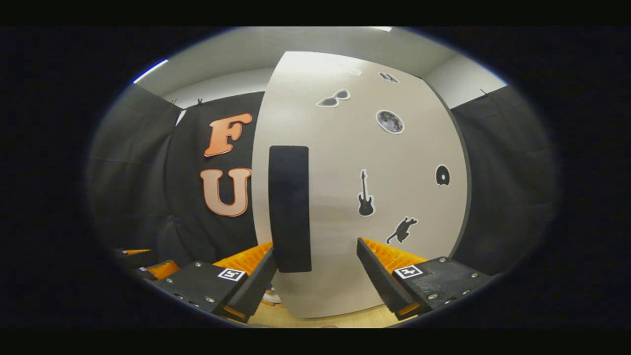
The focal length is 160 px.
In this image, the depth of the surface at column 237, row 168 is roughly 805 mm.
Between the surface at column 262, row 206 and the surface at column 213, row 142, the more distant from the lens is the surface at column 213, row 142.
Between the surface at column 344, row 203 and the surface at column 227, row 243, the one closer to the camera is the surface at column 344, row 203.
The distance from the surface at column 213, row 142 to the surface at column 262, row 206 is 949 mm.
Looking through the camera, the surface at column 199, row 186 is about 799 mm away.
